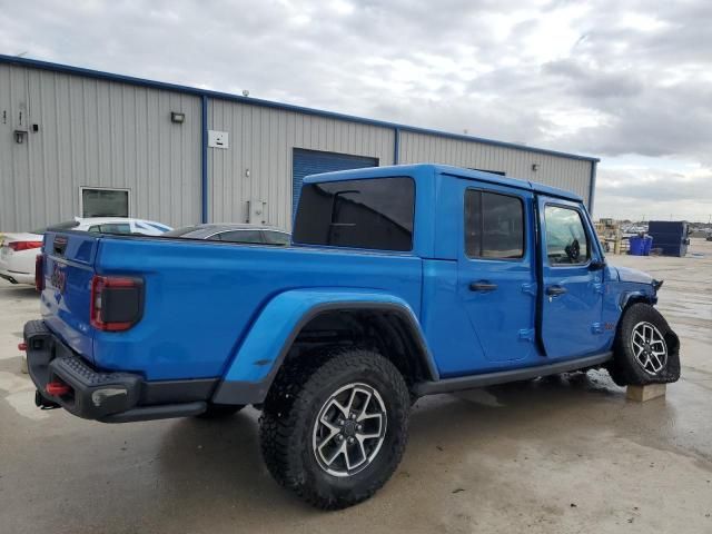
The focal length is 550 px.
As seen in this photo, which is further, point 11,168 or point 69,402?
point 11,168

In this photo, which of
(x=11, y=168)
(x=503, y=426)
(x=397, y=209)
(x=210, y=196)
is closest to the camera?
(x=397, y=209)

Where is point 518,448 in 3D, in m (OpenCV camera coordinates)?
(1.15, 1.29, 3.93)

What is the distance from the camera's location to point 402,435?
3.17 meters

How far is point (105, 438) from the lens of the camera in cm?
391

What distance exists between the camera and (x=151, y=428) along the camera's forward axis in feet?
13.6

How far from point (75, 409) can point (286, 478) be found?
3.46ft

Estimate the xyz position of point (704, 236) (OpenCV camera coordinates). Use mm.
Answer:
(49258, -4321, 78250)

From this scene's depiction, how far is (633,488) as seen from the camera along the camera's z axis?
3324 mm

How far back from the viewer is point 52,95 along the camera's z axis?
12648 mm

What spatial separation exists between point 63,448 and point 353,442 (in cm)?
208

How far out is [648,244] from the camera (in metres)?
32.0

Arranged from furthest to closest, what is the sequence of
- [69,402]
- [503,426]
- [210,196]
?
[210,196]
[503,426]
[69,402]

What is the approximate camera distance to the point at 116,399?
235 cm

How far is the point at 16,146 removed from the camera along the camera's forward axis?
40.9 ft

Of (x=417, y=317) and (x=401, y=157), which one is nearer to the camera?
(x=417, y=317)

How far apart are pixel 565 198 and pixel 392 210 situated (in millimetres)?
1655

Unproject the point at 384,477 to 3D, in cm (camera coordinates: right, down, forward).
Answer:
(16, 119, 313)

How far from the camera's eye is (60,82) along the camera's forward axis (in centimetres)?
1270

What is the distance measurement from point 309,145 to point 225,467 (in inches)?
552

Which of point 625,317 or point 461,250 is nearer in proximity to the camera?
point 461,250

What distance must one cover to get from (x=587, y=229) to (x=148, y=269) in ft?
11.8

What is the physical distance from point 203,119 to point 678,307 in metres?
12.0
